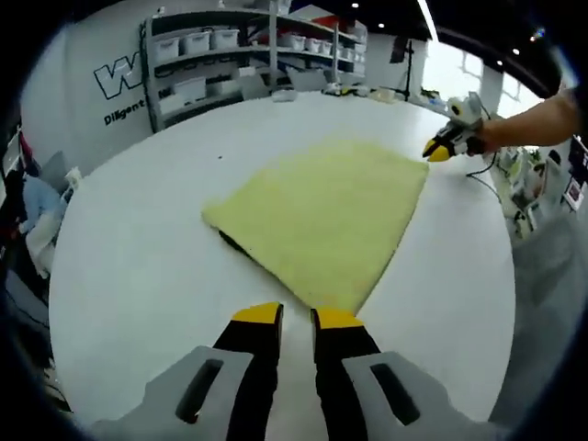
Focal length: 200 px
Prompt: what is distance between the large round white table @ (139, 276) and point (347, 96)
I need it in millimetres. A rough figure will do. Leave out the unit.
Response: 1394

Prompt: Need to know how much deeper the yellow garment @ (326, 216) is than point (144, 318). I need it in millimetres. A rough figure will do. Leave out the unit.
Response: 106

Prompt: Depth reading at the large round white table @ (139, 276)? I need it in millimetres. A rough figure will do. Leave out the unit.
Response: 169

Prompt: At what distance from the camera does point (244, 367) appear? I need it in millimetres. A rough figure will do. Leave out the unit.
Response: 54

